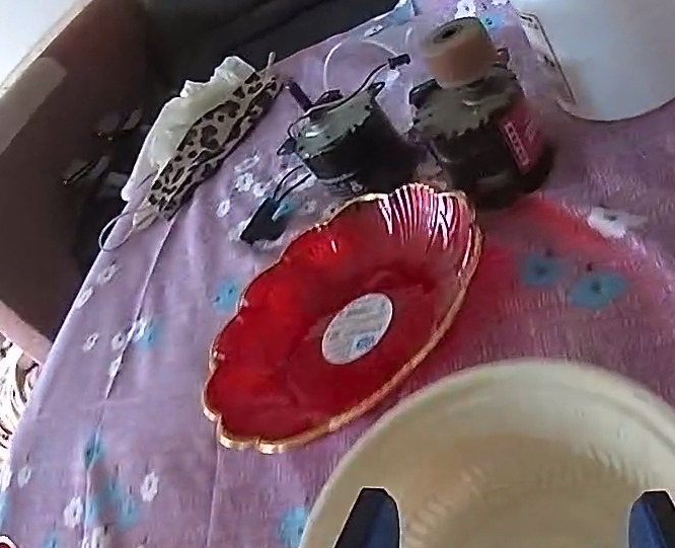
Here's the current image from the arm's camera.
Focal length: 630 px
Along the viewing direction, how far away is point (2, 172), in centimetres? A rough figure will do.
134 centimetres.
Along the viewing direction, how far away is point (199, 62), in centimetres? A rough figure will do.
162 centimetres.
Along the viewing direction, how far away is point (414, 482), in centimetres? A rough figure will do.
21 centimetres.
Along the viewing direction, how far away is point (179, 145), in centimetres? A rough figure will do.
61 centimetres.
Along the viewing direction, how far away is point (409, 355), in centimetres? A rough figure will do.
28 centimetres.
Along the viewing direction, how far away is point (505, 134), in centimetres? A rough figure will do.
29 centimetres.
